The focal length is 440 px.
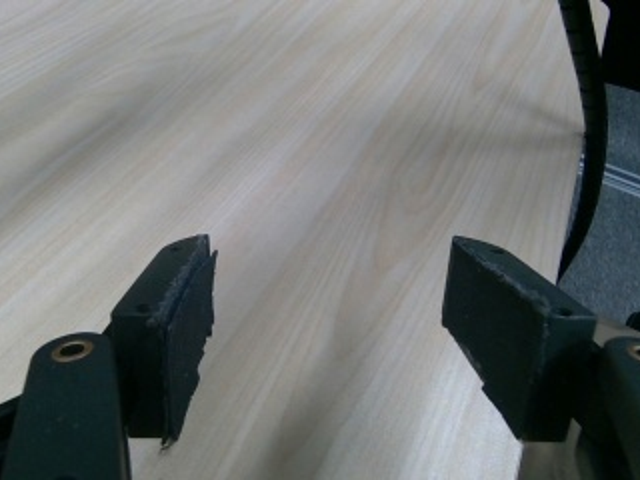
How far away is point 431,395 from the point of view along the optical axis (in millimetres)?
158

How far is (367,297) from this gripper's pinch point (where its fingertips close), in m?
0.068

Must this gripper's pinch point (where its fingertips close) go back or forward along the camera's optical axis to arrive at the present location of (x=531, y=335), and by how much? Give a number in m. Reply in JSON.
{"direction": "back", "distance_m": 0.038}

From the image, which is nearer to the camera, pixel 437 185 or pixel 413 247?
pixel 413 247

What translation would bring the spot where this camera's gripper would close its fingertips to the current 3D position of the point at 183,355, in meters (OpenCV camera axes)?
(-0.027, 0.013, -0.037)

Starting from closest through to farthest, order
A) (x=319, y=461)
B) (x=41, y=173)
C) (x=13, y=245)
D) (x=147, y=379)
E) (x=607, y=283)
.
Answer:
(x=147, y=379), (x=319, y=461), (x=13, y=245), (x=41, y=173), (x=607, y=283)

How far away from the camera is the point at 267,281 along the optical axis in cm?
17.7

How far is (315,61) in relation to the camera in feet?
0.906

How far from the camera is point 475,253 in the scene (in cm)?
9.5

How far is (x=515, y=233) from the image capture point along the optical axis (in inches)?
8.19

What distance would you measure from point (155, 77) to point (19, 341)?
6.52 inches

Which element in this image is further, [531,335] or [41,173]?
[41,173]

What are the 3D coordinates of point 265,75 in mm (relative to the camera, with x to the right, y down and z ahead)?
(-34, -100, 261)

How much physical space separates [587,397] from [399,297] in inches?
4.27

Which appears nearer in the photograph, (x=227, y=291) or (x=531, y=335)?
(x=531, y=335)

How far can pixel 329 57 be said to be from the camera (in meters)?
0.280

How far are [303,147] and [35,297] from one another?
140 millimetres

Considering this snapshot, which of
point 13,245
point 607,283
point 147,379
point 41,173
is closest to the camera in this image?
point 147,379

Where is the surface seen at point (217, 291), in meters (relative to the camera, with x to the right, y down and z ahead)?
(-0.041, 0.020, 0.172)

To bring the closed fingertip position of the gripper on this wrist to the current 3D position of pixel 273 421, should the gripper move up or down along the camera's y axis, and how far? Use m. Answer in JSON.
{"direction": "down", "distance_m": 0.054}

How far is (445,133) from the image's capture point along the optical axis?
24.7cm

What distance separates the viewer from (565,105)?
27.6 cm

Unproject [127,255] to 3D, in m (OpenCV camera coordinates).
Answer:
(-0.081, 0.006, 0.176)

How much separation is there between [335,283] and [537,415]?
4.32 inches

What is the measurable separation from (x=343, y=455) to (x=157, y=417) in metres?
0.090

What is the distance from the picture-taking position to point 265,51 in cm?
27.6

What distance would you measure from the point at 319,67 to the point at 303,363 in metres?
0.191
